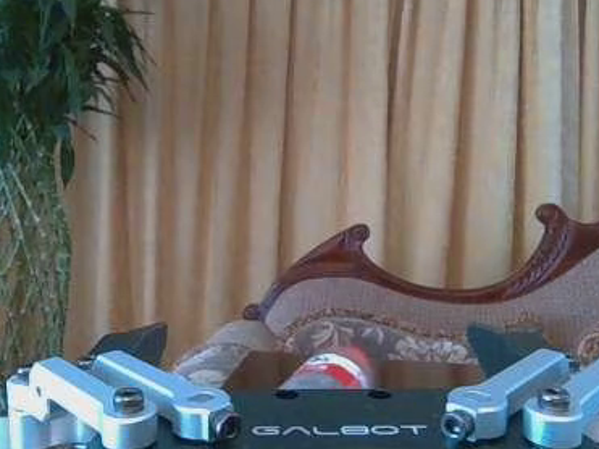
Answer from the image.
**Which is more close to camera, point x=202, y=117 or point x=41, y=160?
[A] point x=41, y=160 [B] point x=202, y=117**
[A]

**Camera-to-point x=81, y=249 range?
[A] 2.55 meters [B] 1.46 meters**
[A]

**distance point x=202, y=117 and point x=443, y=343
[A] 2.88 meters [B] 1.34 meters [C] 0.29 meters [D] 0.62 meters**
[B]

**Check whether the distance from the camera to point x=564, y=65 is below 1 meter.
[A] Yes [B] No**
[B]

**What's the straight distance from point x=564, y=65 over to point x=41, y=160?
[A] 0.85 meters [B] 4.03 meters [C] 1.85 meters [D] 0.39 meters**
[C]

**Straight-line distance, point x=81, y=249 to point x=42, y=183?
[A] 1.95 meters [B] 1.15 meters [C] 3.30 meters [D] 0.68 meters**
[D]

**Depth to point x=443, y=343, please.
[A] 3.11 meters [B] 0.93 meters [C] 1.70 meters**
[C]

